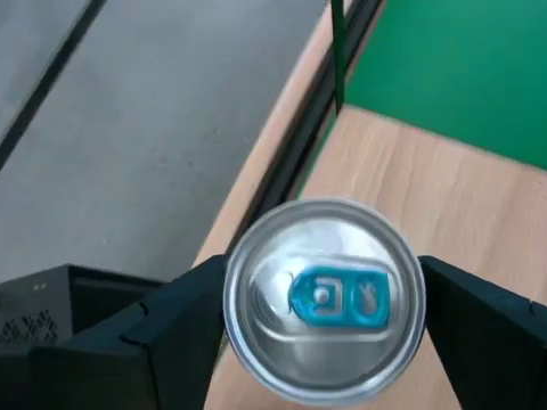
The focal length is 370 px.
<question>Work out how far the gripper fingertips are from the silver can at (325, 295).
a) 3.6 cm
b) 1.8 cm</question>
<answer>b</answer>
